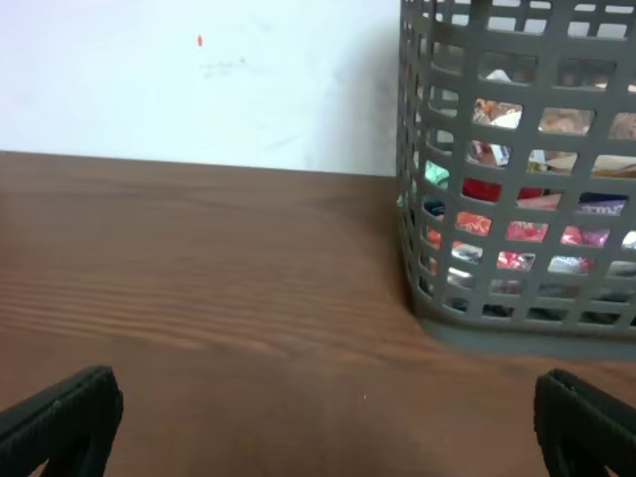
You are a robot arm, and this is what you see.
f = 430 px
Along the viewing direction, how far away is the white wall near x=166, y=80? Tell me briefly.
Depth: 57.2 cm.
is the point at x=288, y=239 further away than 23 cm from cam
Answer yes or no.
yes
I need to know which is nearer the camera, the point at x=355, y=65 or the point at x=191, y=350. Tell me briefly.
The point at x=191, y=350 sits closer.
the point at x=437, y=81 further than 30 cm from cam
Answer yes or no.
no
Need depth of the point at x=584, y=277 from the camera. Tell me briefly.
Looks like 27.0 cm.
